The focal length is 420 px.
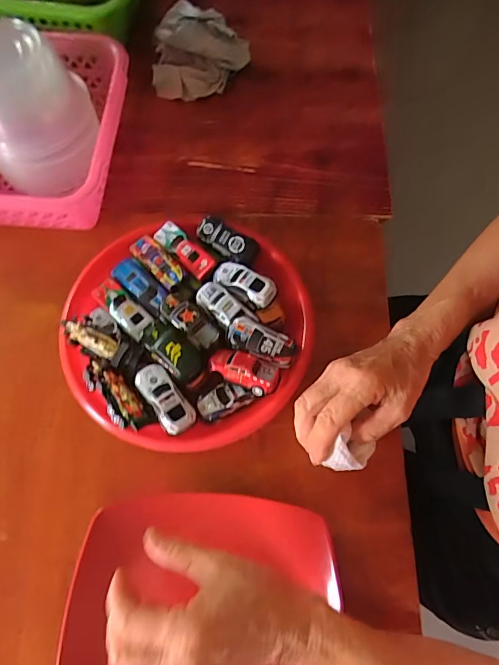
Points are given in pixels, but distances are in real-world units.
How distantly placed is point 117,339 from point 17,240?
0.174 meters

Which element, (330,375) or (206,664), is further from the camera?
(330,375)

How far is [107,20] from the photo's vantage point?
48.9 centimetres

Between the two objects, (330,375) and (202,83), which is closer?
(330,375)

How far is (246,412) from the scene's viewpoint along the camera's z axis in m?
0.372

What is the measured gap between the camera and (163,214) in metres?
0.469

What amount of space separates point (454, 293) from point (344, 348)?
0.365 feet

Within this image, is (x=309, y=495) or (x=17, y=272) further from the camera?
(x=17, y=272)

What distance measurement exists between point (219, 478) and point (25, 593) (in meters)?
0.179

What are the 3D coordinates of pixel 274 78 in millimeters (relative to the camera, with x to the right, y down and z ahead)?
(32, -313, 547)

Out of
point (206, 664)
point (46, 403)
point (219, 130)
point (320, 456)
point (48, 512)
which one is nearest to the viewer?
point (206, 664)

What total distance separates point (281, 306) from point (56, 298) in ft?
0.736

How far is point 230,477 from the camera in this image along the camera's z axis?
0.370 m

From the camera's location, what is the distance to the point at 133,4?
0.516 m

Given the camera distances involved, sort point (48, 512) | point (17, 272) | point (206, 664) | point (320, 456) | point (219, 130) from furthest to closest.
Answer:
point (219, 130) > point (17, 272) > point (48, 512) > point (320, 456) > point (206, 664)

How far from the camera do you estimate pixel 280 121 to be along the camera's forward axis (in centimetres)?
51.8

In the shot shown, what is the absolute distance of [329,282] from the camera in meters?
0.440

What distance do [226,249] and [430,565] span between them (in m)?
0.389

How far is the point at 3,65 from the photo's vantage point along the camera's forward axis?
0.393m

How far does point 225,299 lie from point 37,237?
222 millimetres

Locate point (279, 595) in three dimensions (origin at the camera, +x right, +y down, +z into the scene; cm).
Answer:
(1.9, 16.4, 25.3)

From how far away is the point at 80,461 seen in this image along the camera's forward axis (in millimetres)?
378

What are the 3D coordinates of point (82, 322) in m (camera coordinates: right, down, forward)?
(-0.150, -0.008, 0.389)
